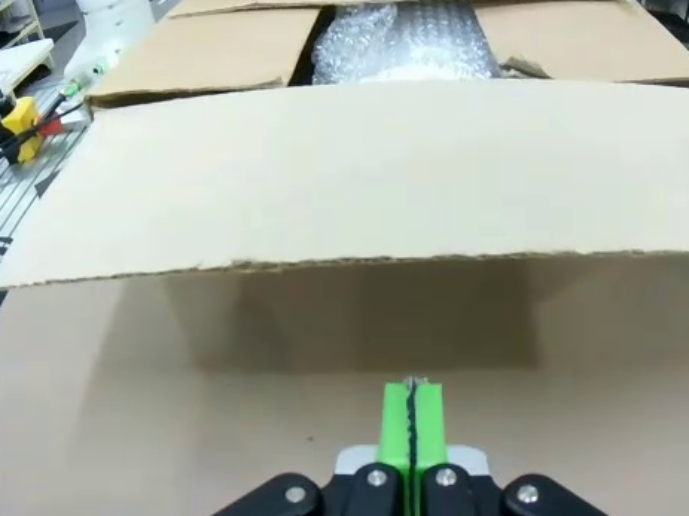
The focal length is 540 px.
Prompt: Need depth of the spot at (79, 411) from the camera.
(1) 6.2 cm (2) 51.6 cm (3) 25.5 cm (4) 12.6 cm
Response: (3)

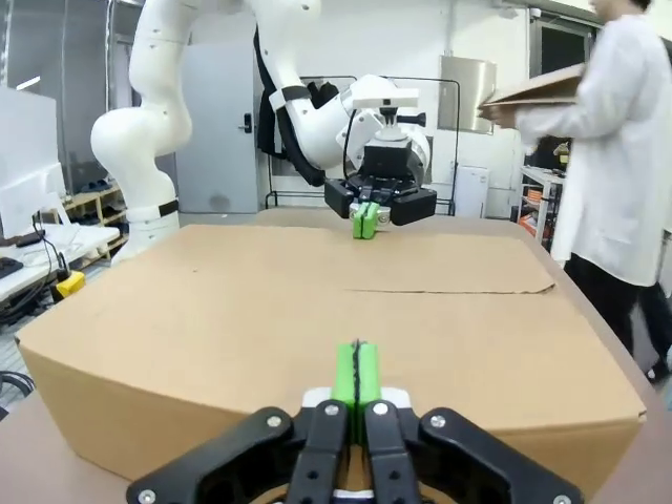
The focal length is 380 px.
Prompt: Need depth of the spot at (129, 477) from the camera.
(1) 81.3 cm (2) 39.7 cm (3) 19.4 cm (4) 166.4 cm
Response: (3)

